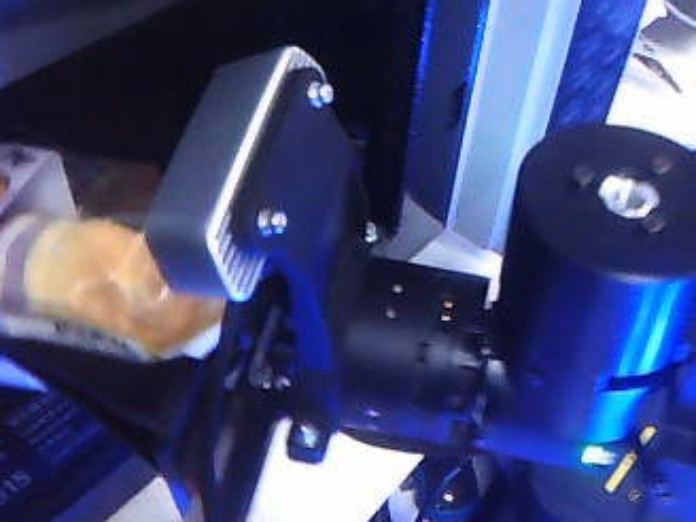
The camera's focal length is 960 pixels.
camera to pixel (612, 338) distance pls
(in centimeters) Tell me briefly.
Close to 24.5 cm.
At what distance from the camera does pixel (170, 279) appear in centimeters? Tell me briefly.
I'd estimate 24.3 cm.
How do pixel (175, 164) and pixel (442, 285) compare, which is closer to the camera? Tell me briefly.
I'd say pixel (175, 164).
Estimate the distance between the camera and pixel (654, 482). (in centimeters) Tell me briefly.
The camera is 28.7 cm from pixel (654, 482).
Give the depth of pixel (537, 446) relative to the camera. (in centimeters) Tell me briefly.
I'd estimate 29.5 cm.
Depth estimate for pixel (535, 380), please. (in centimeters) Tell me briefly.
Pixel (535, 380) sits about 27.5 cm away.
